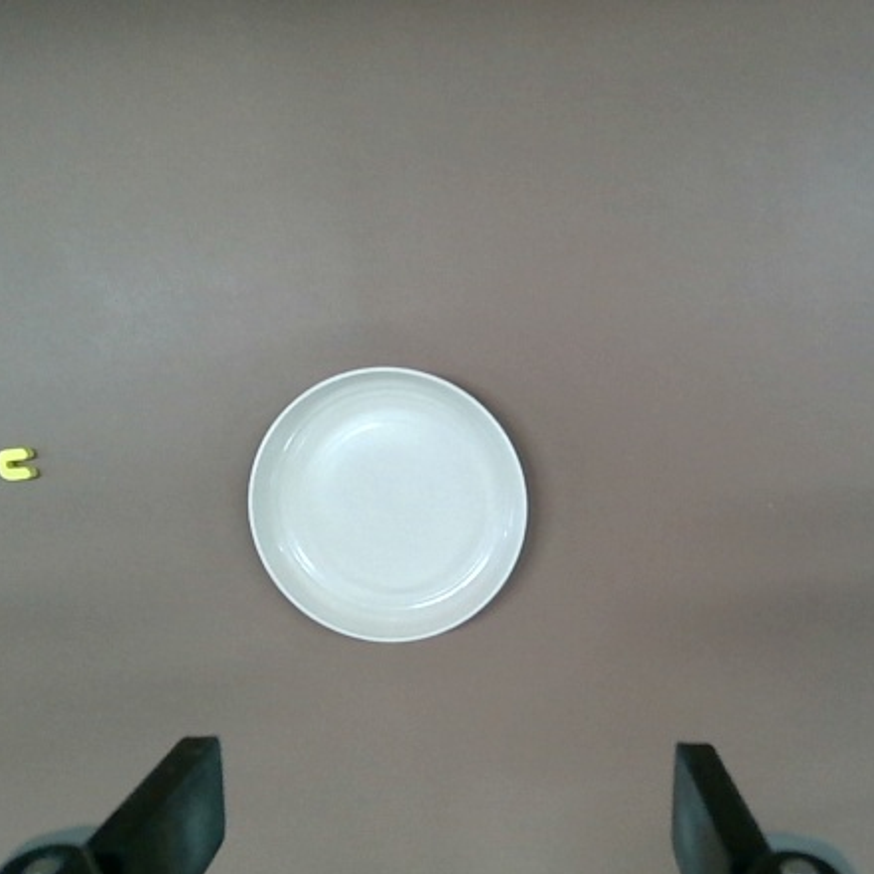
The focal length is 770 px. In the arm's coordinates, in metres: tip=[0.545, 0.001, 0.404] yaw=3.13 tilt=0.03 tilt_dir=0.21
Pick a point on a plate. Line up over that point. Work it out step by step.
Plate: at (388, 491)
Where the gripper would land: (503, 495)
Offset right in the picture ≈ -0.085 m
Offset up in the picture ≈ 0.002 m
Picture right, in the arm's axes = (cos(yaw), sin(yaw)) = (cos(3.13), sin(3.13)) = (-1.000, 0.012)
Picture up, in the arm's axes = (-sin(yaw), cos(yaw)) = (-0.012, -1.000)
Move = offset right × picture right + offset up × picture up = -0.085 × (-1.000, 0.012) + 0.002 × (-0.012, -1.000) = (0.085, -0.003) m
Target = tip + move = (0.545, 0.001) + (0.085, -0.003) = (0.630, -0.002) m
Distance to move = √(0.085² + (-0.003)²) = 0.085 m
Lined up already (within 0.02 m)? 0.085 ≥ 0.02, so no
